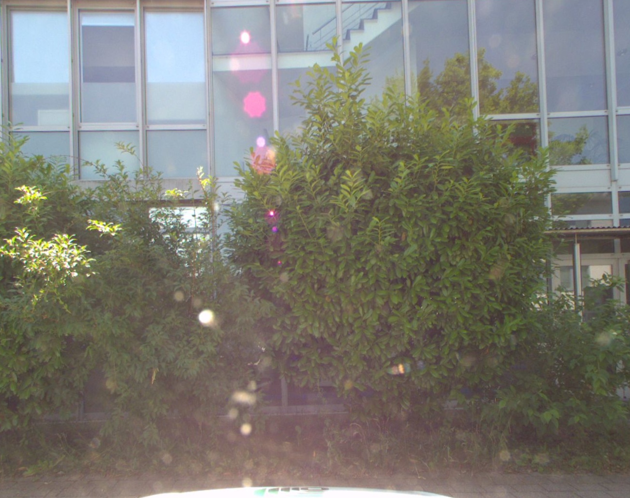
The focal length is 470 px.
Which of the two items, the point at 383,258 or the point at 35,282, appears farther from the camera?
the point at 35,282

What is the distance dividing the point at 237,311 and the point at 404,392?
1.95 metres

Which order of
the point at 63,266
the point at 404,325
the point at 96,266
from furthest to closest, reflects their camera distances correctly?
the point at 404,325, the point at 96,266, the point at 63,266

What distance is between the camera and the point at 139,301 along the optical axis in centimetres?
403

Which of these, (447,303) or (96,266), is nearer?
(96,266)

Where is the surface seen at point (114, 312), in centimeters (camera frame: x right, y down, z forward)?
(-170, 53, 384)

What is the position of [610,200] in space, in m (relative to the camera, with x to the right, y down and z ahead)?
(5.24, -0.80, 8.98)

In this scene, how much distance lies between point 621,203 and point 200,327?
9.57m

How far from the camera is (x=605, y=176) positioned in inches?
355

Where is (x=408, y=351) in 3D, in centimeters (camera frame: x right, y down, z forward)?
(87, 96, 443)

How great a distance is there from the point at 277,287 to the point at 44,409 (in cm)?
255

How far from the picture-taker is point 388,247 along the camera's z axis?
4544mm

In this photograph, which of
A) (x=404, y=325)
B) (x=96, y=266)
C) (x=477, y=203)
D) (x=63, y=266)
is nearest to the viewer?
(x=63, y=266)

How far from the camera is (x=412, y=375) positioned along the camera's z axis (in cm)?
449

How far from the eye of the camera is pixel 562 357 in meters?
4.48

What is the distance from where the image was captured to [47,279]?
3.80m

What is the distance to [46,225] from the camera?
173 inches

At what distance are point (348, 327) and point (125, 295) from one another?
6.64 feet

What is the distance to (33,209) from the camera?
14.3 feet

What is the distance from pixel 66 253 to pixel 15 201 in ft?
4.31

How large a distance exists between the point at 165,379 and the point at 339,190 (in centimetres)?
245

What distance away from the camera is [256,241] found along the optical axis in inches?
183
